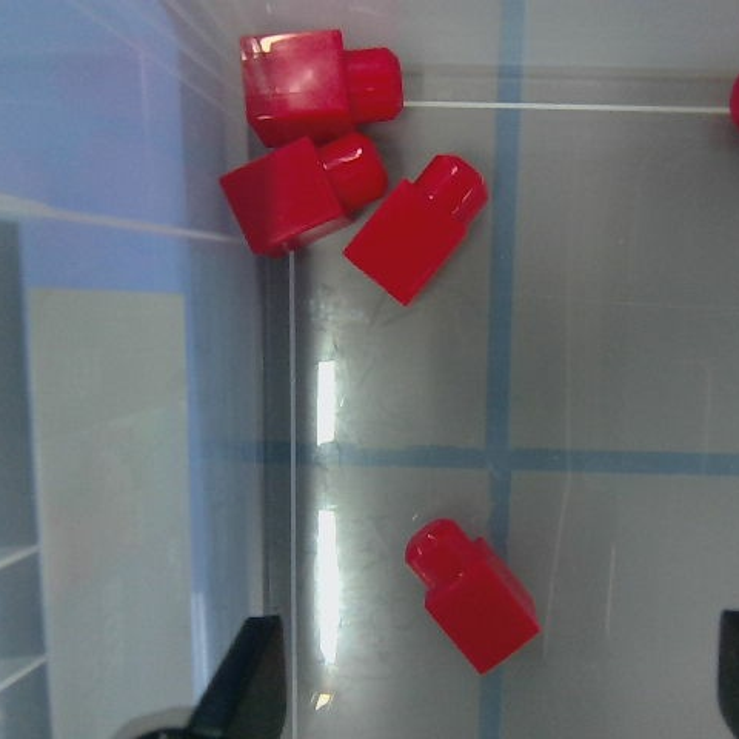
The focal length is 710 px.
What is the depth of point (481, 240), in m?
0.300
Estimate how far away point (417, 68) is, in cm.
28.9
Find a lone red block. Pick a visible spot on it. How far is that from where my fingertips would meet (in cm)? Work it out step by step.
Where the fingertips would meet: pixel (496, 628), depth ≈ 16.0 cm
Lone red block: pixel (478, 593), depth ≈ 28.4 cm
Forward = object depth - fingertip depth = 28.4 - 16.0 = 12.4 cm
Right of the fingertips ≈ 0.2 cm
Down from the fingertips ≈ 3.1 cm
Total distance = sqrt(forward^2 + right^2 + down^2) = sqrt(12.4^2 + 0.2^2 + 3.1^2) = 12.8 cm
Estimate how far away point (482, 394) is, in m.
0.308
